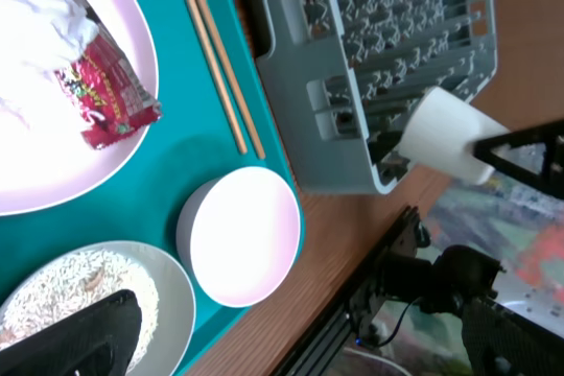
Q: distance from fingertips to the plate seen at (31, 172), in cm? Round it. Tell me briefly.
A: Around 21 centimeters to the plate seen at (31, 172).
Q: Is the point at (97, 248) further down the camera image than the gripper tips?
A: No.
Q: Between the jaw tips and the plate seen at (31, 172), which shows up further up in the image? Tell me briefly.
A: In the image, the plate seen at (31, 172) appears further up.
